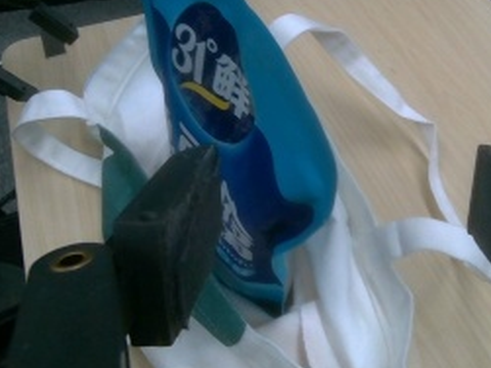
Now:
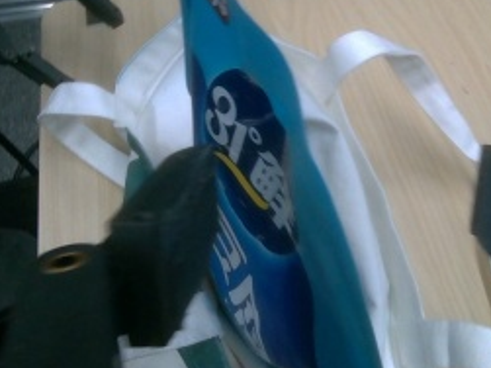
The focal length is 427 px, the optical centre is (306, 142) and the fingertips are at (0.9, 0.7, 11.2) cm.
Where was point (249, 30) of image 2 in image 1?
out of view
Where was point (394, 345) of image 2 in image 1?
[358, 260]
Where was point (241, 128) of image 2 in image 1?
[201, 45]
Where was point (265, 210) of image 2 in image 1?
[226, 110]
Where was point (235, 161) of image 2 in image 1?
[200, 81]
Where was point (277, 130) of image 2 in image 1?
[228, 29]
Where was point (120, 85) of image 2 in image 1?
[87, 92]
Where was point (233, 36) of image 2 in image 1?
out of view
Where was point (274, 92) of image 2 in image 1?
[222, 5]
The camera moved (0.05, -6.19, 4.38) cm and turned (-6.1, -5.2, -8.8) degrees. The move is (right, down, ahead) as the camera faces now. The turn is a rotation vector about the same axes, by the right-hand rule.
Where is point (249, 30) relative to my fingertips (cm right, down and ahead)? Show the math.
Same point in image 1: out of view, so can't triangulate
Depth ~ 12.8 cm
Right of the camera = (x - centre x) * depth / focal length = (249 - 306) * 12.8 / 427 = -1.7 cm
Down from the camera = (y - centre y) * depth / focal length = (30 - 142) * 12.8 / 427 = -3.4 cm
From the fingertips = (right, down, depth) - fingertips = (-1.7, -3.4, 12.8) - (0.9, 0.7, 11.2) = (-2.6, -4.1, 1.6) cm
Between the fingers? no
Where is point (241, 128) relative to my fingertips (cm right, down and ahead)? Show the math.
Same point in image 1: (201, 45)
Lens distortion: small
With the camera's turn undone = (201, 45) rotated by (6.1, 5.2, 8.8) degrees = (258, -14)
Disparity in y = -14 - 128 = -142 px
Pixels from centre = -14 - 142 = -156 px
Depth = (focal length * move down - pixels from centre * move ahead) / disparity = (427 * (-6.19) - (-156) * 4.38) / (-142) = (-2643.13 - (-683.28)) / (-142) = -1959.85 / (-142) = 13.8 cm
Right of the camera = (x - centre x) * depth / focal length = (241 - 306) * 13.8 / 427 = -2.1 cm
Down from the camera = (y - centre y) * depth / focal length = (128 - 142) * 13.8 / 427 = -0.5 cm
From the fingertips = (right, down, depth) - fingertips = (-2.1, -0.5, 13.8) - (0.9, 0.7, 11.2) = (-3.0, -1.2, 2.6) cm
Between the fingers? no
